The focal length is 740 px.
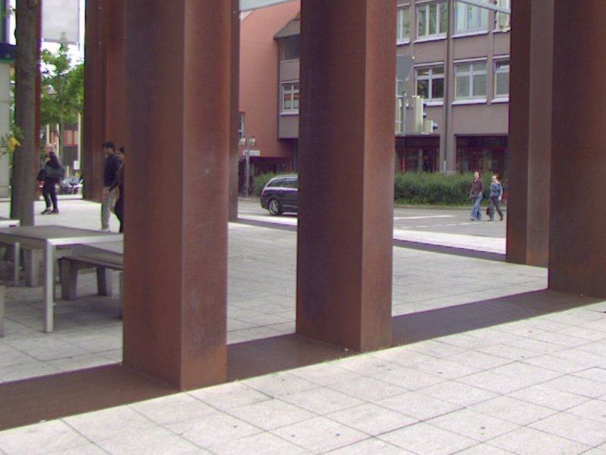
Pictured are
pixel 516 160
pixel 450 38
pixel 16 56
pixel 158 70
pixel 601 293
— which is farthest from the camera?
pixel 450 38

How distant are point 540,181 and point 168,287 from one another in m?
5.74

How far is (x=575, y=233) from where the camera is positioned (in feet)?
28.5

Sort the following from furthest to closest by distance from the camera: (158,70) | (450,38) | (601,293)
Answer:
1. (450,38)
2. (601,293)
3. (158,70)

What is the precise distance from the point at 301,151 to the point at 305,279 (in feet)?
3.34

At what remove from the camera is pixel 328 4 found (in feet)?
19.1

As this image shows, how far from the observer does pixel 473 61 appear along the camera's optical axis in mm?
39577

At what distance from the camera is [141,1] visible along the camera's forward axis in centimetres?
480

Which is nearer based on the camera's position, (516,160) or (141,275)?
(141,275)

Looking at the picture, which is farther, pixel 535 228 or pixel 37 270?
pixel 535 228

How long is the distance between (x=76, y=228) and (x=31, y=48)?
4.38m

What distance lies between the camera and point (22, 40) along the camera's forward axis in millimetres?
10284

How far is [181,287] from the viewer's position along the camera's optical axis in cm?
849

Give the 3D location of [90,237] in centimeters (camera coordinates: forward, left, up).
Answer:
(639, 184, -8)

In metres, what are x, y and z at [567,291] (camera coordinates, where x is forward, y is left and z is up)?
(8.56, -2.98, -0.68)

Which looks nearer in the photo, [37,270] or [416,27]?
[37,270]

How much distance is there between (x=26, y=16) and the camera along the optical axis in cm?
1029

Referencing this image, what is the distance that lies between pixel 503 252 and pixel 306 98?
264 inches

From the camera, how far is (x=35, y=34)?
34.6 ft

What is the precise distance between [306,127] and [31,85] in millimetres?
5963

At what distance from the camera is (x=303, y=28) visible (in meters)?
5.98

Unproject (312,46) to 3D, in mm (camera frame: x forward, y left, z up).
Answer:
(5944, -80, 1414)

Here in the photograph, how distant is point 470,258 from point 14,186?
6700mm
